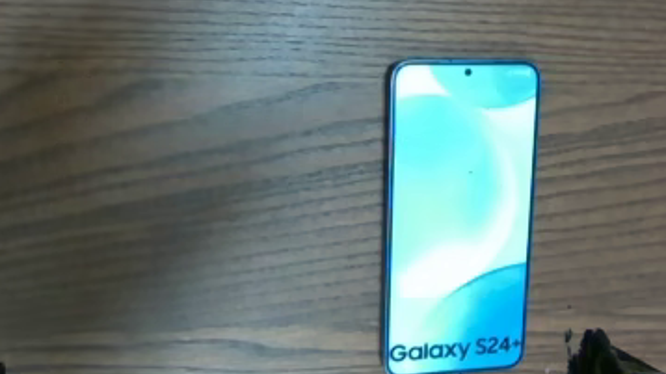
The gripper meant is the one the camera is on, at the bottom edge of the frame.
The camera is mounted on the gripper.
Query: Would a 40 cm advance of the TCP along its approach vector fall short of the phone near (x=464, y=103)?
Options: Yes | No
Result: No
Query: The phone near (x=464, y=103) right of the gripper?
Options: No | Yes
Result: Yes
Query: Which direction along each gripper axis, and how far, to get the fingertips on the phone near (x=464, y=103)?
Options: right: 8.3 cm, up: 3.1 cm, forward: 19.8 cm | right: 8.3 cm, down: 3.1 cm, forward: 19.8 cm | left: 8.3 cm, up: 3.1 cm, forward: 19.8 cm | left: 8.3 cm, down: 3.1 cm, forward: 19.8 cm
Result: right: 8.3 cm, down: 3.1 cm, forward: 19.8 cm
